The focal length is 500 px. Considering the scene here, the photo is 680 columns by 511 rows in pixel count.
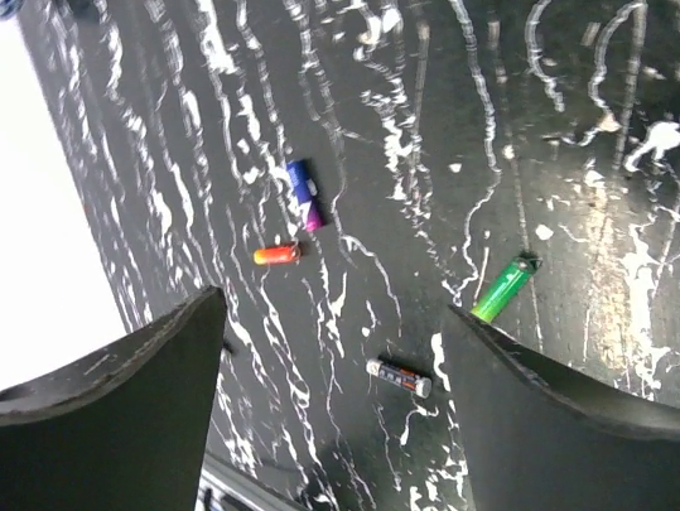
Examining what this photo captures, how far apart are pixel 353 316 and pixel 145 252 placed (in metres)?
0.306

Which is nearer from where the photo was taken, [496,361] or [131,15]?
[496,361]

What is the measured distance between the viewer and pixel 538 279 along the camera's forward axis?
215 millimetres

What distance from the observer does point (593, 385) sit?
0.277ft

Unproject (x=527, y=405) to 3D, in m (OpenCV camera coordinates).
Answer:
(0.029, 0.023, 0.077)

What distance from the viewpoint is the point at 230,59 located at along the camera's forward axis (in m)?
0.318

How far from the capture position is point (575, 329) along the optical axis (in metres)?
0.211

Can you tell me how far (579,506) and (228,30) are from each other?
1.047 feet

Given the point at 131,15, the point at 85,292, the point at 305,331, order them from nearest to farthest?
the point at 305,331
the point at 131,15
the point at 85,292

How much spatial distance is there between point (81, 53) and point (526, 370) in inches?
20.99

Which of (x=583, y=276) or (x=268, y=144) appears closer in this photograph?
(x=583, y=276)

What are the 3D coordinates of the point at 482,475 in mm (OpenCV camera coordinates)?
(27, 42, 93)

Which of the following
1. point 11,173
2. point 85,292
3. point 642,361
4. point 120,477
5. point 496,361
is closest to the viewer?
point 120,477

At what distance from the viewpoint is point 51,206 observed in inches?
24.99

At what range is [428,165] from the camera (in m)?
0.237

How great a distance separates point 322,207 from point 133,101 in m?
0.245

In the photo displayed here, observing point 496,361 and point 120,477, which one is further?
point 496,361

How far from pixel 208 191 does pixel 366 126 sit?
17.8 cm

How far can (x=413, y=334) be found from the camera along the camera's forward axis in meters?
0.281

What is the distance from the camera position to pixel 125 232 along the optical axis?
1.807 feet

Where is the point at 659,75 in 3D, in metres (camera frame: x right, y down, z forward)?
(0.105, -0.059, 0.161)

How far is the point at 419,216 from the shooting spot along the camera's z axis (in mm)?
251

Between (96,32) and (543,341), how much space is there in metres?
0.453
